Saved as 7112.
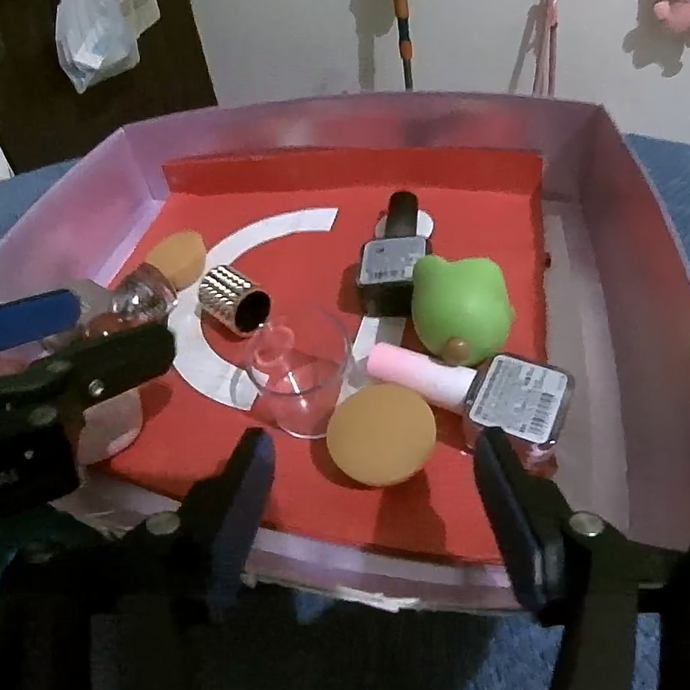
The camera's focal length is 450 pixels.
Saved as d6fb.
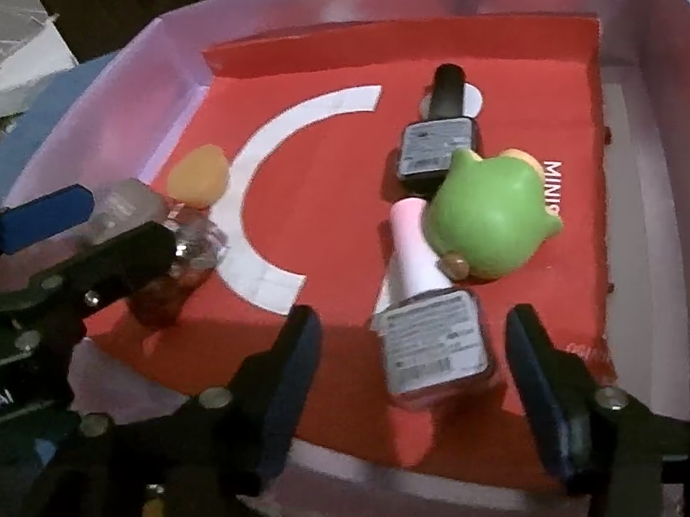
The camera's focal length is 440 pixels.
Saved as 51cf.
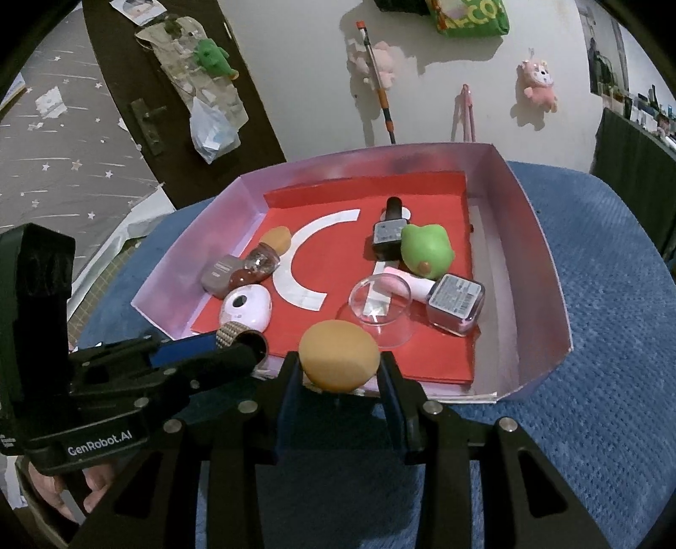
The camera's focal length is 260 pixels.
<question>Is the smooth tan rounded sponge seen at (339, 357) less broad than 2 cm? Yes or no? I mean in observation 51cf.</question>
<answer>No.</answer>
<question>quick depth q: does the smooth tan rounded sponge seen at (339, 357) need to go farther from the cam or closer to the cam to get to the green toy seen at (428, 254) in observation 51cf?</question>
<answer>farther</answer>
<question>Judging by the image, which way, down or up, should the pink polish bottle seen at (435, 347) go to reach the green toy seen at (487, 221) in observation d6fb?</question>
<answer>up</answer>
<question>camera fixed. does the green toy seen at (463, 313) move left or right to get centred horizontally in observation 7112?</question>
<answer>left</answer>
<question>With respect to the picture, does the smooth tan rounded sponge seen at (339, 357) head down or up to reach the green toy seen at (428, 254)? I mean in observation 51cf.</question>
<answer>up</answer>
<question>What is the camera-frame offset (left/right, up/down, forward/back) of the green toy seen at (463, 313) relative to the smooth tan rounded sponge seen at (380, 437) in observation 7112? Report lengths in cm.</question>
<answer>right by 3, up by 4 and forward by 1</answer>
